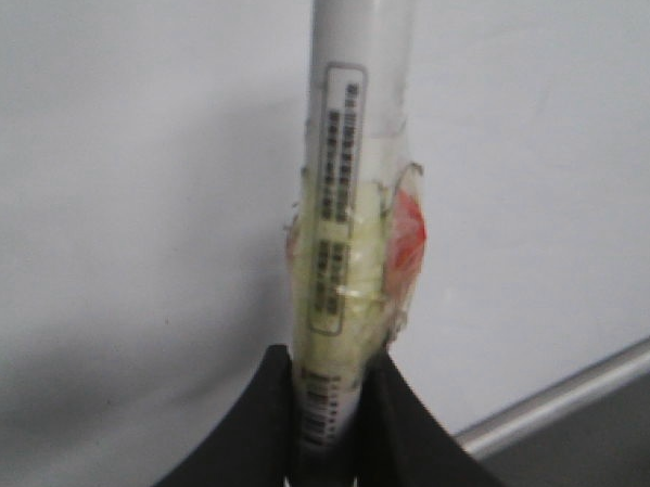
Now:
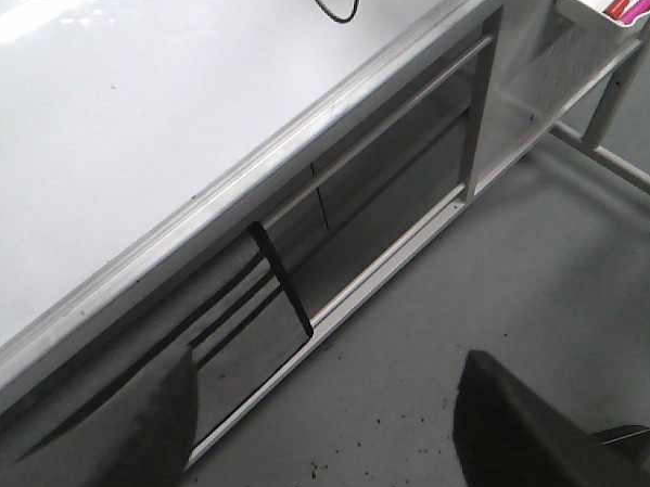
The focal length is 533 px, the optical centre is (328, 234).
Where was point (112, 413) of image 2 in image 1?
on the gripper
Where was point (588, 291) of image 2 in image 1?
out of view
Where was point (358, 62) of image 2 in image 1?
out of view
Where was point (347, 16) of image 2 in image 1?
out of view
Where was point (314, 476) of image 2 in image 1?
out of view
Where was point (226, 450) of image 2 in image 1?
out of view
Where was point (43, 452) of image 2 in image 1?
on the gripper
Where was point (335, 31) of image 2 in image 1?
out of view
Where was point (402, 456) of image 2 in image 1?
out of view
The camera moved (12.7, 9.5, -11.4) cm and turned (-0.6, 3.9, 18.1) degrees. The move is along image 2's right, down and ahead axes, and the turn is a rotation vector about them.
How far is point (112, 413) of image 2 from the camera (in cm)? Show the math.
In image 1: it moves with the camera, so can't triangulate
Estimated depth ~ 8.2 cm
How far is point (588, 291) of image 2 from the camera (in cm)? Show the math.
In image 1: out of view, so can't triangulate
Estimated depth ~ 109.6 cm
